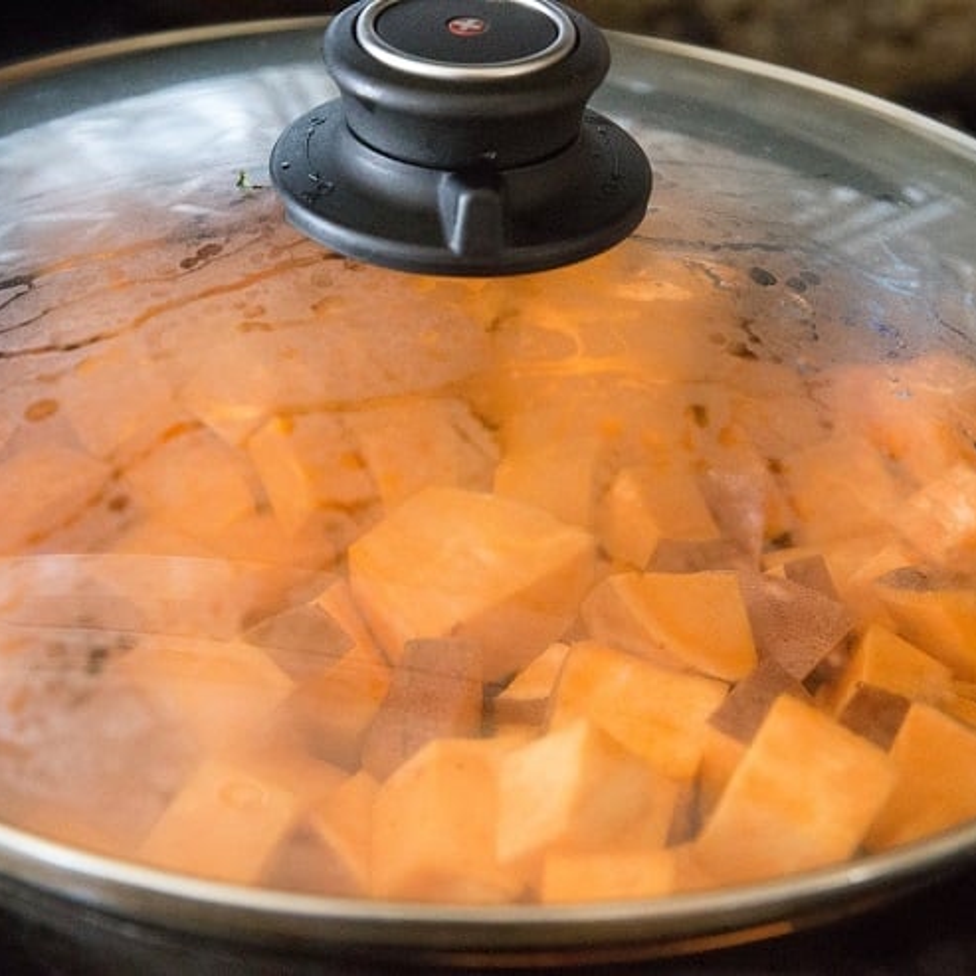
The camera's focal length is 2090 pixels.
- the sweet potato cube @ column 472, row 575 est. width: 4.5 cm
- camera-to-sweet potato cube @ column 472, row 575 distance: 38.8 cm
